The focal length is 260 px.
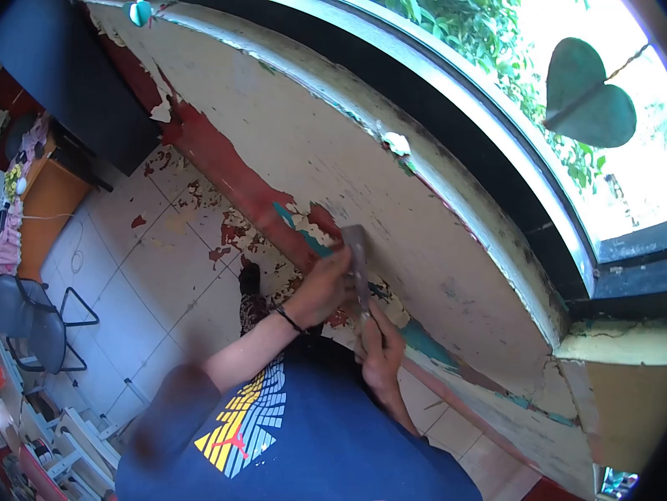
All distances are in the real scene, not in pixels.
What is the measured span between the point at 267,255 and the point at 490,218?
1411 millimetres

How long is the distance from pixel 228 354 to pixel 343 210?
277 mm

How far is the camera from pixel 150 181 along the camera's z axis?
4.665ft

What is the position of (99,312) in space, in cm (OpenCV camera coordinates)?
(-168.1, 45.5, 121.8)

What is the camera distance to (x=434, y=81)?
0.432 ft

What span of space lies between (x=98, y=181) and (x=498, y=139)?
2396 millimetres

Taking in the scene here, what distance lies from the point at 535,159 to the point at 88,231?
7.601 feet

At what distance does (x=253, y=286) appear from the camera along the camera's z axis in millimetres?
1444

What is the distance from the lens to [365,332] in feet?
1.104

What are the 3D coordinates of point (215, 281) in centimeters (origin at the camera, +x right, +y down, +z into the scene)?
(-70.1, 18.4, 141.0)

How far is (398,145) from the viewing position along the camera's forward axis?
158 millimetres

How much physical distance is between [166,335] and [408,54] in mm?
1749

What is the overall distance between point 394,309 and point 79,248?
2223mm

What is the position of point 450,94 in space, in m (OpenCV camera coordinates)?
(0.078, -0.101, 0.132)

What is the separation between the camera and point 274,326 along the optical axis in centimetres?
36.4

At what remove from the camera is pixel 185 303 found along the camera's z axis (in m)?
1.376

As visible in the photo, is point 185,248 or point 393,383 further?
point 185,248

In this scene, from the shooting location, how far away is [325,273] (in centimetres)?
36.5

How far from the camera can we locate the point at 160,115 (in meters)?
0.544
